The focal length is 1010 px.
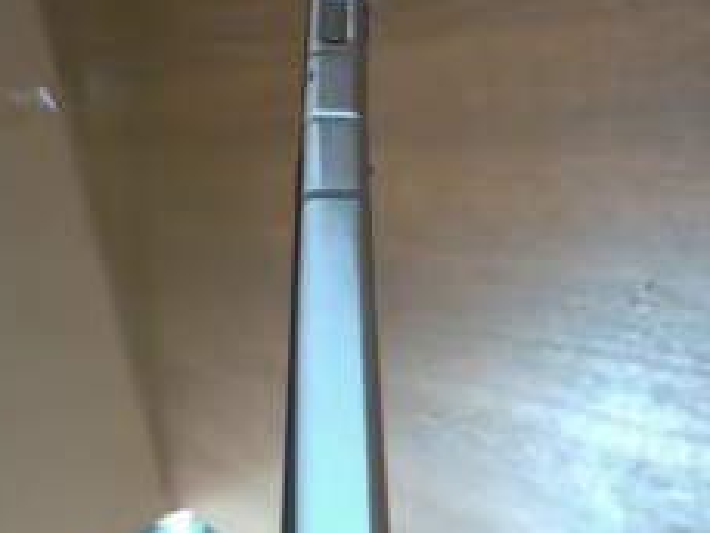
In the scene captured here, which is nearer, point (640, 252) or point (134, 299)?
point (640, 252)

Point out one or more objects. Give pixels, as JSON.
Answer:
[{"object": "phone", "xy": [339, 295]}]

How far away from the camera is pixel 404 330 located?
50.5cm

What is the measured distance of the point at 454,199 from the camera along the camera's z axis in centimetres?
44.1

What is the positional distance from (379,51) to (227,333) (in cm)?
29.8

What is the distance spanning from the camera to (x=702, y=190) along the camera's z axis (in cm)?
32.9

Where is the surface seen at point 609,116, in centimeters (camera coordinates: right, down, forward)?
(8.9, -5.2, 35.4)

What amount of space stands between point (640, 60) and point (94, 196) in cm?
62.9

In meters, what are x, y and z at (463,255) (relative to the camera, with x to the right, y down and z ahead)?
(0.048, -0.004, 0.446)

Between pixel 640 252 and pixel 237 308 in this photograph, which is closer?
pixel 640 252

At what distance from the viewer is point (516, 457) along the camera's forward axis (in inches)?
17.88

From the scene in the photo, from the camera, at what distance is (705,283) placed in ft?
1.105

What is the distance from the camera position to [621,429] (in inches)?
15.32

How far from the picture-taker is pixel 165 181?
0.723 metres

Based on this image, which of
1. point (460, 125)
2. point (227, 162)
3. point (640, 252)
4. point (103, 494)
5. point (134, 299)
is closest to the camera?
point (640, 252)

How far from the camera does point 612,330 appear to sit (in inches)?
14.95

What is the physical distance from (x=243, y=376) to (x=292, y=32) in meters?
0.271

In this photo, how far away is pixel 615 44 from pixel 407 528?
0.314 metres
